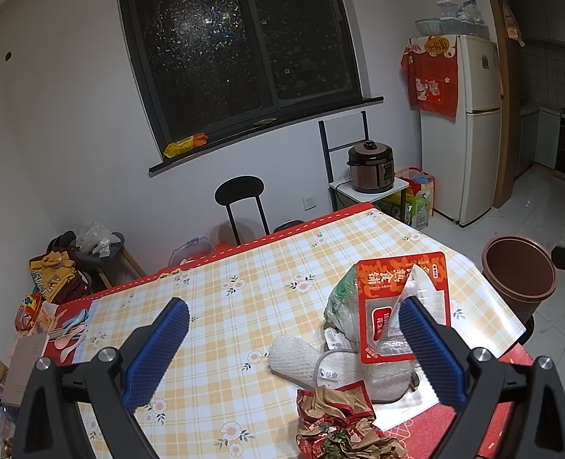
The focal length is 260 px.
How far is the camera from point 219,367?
0.474 m

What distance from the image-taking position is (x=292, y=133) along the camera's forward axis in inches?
59.75

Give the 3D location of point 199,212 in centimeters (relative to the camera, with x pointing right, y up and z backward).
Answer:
(-49.8, 10.2, -151.1)

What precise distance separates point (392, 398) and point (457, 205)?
174.1 centimetres

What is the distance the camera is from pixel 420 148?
191.0cm

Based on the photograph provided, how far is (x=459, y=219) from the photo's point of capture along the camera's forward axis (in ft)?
5.345

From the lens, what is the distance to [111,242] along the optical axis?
45.62 inches

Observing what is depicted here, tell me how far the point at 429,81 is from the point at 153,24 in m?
1.767

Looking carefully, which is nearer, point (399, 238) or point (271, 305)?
point (271, 305)

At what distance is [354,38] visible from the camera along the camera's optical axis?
140.5 cm

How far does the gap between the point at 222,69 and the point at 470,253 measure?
194.7cm

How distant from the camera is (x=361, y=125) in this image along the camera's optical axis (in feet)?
5.413

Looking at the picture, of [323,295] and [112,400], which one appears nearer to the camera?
[112,400]

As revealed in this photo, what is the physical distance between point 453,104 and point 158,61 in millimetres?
1798

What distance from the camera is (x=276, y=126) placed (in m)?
1.464

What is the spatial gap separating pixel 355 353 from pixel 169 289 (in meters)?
0.571

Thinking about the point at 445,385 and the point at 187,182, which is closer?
the point at 445,385

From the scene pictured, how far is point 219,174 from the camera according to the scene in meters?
1.464

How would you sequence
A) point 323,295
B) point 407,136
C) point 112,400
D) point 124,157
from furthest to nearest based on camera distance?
point 407,136, point 124,157, point 323,295, point 112,400

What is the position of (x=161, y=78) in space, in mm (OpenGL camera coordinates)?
(-696, 848, -1192)

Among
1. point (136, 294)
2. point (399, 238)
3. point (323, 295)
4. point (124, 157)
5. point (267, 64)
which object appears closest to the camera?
point (323, 295)

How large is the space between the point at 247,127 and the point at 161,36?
2.605ft

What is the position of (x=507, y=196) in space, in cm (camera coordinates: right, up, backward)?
(199.6, 28.8, -167.9)
